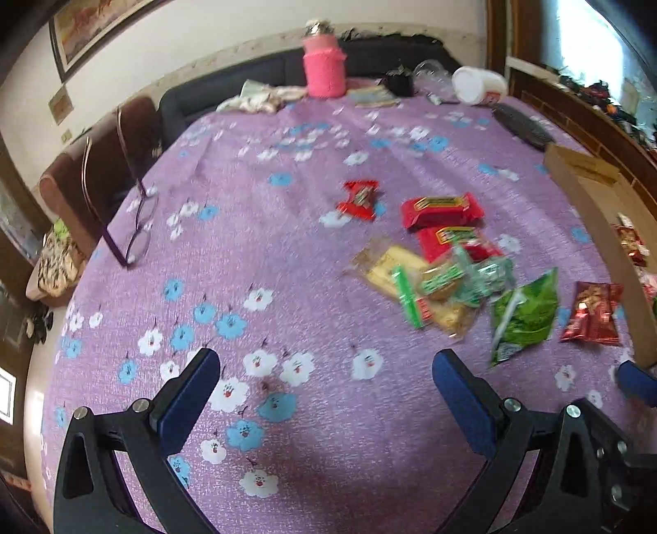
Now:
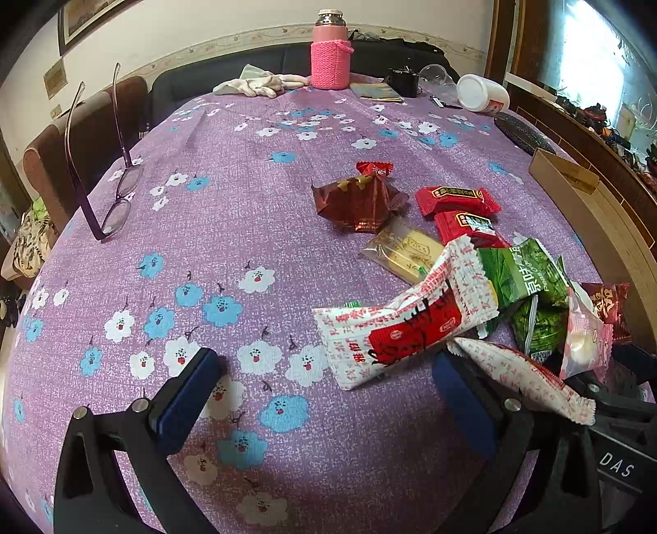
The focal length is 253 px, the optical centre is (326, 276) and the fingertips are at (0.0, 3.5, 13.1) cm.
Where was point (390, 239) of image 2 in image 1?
[369, 256]
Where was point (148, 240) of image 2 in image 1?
[169, 267]
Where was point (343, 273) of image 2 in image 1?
[328, 291]
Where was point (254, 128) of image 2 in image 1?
[255, 151]
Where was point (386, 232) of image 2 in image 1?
[366, 250]
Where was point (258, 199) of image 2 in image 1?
[259, 224]
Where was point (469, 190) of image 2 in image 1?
[453, 198]
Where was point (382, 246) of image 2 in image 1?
[360, 265]
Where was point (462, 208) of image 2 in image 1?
[444, 219]
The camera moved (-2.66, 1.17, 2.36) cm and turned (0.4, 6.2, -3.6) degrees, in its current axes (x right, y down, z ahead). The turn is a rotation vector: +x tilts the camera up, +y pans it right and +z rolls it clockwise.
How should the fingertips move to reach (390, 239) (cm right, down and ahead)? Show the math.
Same point in image 1: (369, 256)
Lens distortion: small
With the camera's turn undone = (369, 256) rotated by (-0.4, -6.2, 3.6) degrees = (342, 260)
Shift in x = 342 − 390 = -48 px
Pixels from centre = 342 − 326 = 16 px
Depth = (focal length × move right − pixels from centre × move ahead) / shift = (253 × (-2.66) − 16 × 2.36) / (-48) = (-672.98 − 37.76) / (-48) = -710.74 / (-48) = 14.8 cm
Right of the camera = (x − centre x) × depth / focal length = (390 − 326) × 14.8 / 253 = 3.7 cm
Down from the camera = (y − centre y) × depth / focal length = (239 − 276) × 14.8 / 253 = -2.2 cm
From the fingertips = (right, down, depth) − fingertips = (3.7, -2.2, 14.8) − (0.0, 3.5, 13.1) = (3.7, -5.7, 1.7) cm
Would closing now pinch that exact spot? no
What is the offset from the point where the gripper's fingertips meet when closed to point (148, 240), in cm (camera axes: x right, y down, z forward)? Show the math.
Same point in image 1: (169, 267)
Lens distortion: too large to triangulate
Estimated depth ≈ 16.1 cm
Right of the camera ≈ -14.0 cm
Down from the camera ≈ -2.8 cm
From the fingertips = (right, down, depth) − fingertips = (-14.0, -2.8, 16.1) − (0.0, 3.5, 13.1) = (-14.0, -6.3, 3.0) cm
Would closing now pinch that exact spot? no
